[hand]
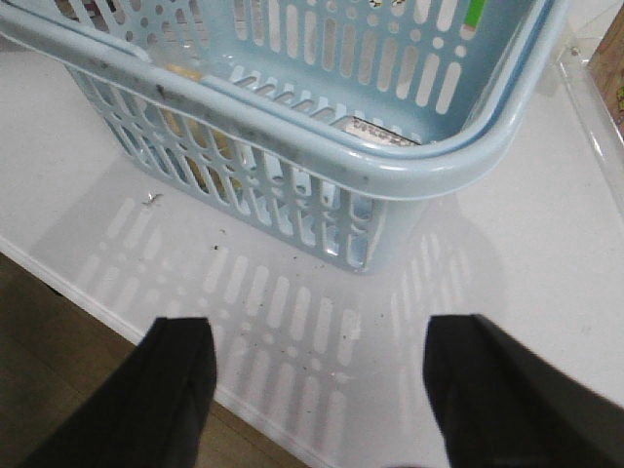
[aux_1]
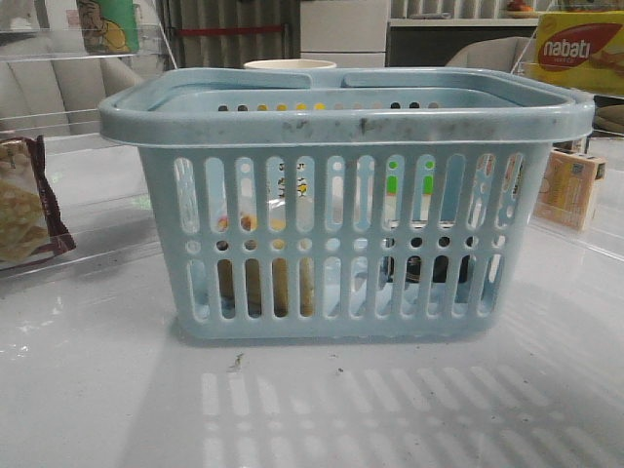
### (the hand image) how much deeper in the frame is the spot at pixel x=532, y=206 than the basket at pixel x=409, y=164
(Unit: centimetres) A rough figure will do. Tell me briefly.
I'd say 21 cm.

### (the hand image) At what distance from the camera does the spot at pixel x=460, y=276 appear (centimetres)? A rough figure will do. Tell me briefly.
About 38 cm.

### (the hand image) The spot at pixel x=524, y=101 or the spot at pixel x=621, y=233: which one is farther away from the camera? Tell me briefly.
The spot at pixel x=621, y=233 sits farther back.

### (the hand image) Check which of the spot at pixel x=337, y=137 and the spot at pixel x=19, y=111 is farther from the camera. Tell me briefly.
The spot at pixel x=19, y=111 is the farther one.

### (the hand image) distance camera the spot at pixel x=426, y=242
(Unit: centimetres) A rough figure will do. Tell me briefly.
The spot at pixel x=426, y=242 sits about 39 cm away.

